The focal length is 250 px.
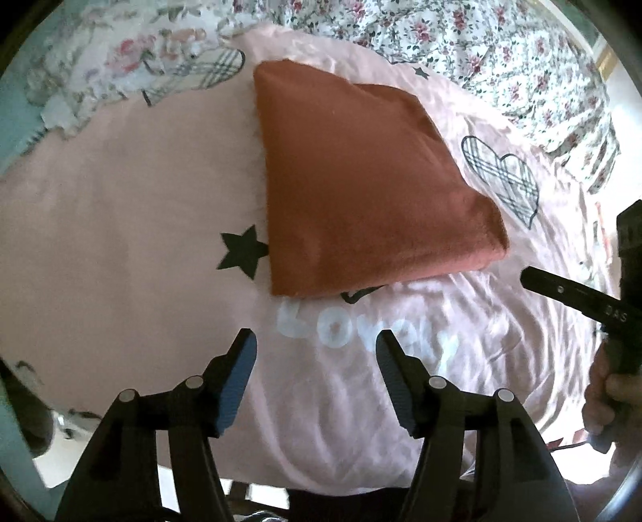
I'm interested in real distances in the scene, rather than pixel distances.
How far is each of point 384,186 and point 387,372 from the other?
0.161 m

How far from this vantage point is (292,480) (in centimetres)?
13.6

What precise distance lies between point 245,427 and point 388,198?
0.213 m

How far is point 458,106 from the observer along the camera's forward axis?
38.5 centimetres

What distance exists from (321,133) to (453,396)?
9.24 inches

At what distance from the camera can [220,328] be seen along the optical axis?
0.167 m

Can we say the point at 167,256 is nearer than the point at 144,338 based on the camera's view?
No

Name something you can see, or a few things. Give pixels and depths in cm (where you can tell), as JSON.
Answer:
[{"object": "black star", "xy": [241, 257], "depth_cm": 19.0}, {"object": "pink bedspread", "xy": [120, 241], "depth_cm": 16.9}, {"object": "folded rust-orange garment", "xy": [361, 193], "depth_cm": 19.6}, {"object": "floral quilt", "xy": [482, 48]}]

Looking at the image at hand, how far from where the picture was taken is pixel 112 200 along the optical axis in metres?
0.179

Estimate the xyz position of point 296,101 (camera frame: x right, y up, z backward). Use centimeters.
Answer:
(-2.2, 18.9, -23.3)

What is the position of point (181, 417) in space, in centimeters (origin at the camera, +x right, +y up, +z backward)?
(-4.0, -4.4, -5.6)

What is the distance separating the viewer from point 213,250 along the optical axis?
18.7 centimetres

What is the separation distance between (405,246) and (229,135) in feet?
0.724

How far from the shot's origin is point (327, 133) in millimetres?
218

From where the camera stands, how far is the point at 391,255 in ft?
0.616

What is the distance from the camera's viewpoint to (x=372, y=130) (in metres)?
0.238

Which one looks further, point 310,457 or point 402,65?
point 402,65
